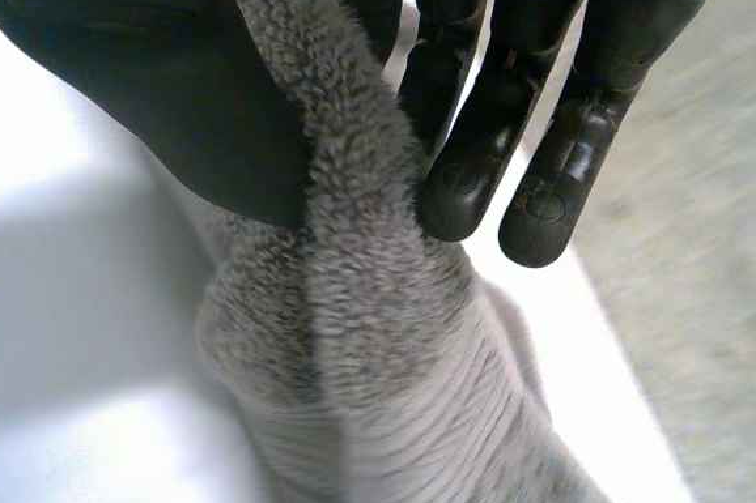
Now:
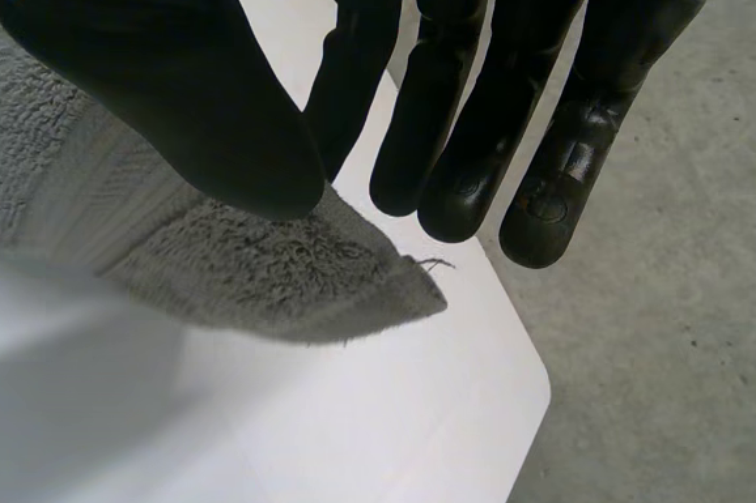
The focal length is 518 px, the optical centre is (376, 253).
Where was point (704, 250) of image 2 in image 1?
out of view
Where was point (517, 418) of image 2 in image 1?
out of view
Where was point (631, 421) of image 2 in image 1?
out of view
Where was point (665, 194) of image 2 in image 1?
out of view
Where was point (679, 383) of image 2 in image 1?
out of view
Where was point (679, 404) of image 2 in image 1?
out of view
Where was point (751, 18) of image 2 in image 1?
out of view
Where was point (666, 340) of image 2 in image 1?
out of view
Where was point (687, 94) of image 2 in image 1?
out of view
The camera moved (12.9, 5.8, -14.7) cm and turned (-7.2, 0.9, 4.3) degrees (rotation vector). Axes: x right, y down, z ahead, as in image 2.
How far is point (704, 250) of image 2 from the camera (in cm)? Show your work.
Same point in image 1: out of view, so can't triangulate
Depth ≈ 66.7 cm
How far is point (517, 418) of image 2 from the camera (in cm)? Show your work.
Same point in image 1: out of view, so can't triangulate
Depth ≈ 69.5 cm
